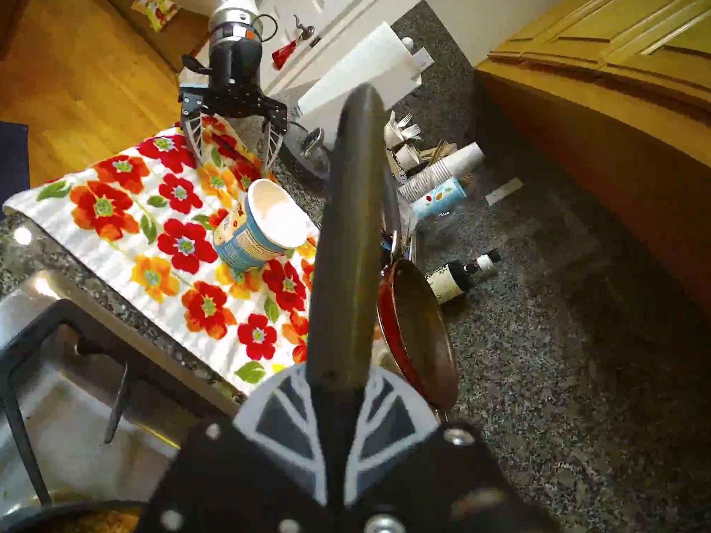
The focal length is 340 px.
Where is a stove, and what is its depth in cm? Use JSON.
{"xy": [50, 408], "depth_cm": 21.3}
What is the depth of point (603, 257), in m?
0.579
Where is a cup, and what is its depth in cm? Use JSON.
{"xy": [256, 245], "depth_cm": 37.7}
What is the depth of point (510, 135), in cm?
124.6
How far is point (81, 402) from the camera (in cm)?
23.1
